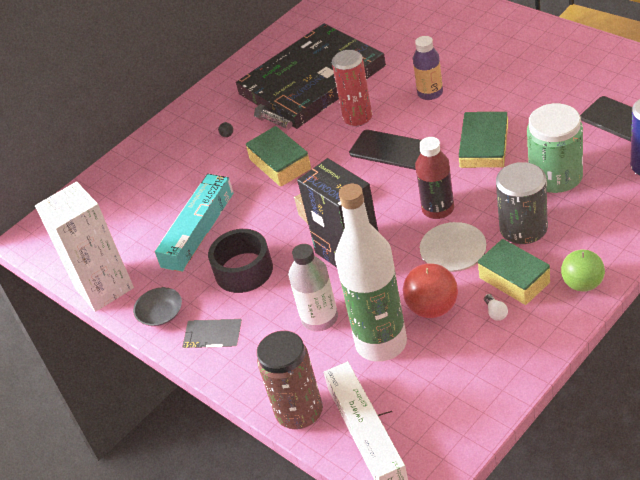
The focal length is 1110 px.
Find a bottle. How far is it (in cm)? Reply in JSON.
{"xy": [369, 282], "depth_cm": 147.3}
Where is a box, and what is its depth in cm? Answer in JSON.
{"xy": [305, 75], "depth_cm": 204.6}
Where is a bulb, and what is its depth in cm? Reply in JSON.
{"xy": [495, 308], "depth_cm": 159.1}
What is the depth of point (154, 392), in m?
2.416
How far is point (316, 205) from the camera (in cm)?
165.4
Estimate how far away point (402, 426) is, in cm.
150.8
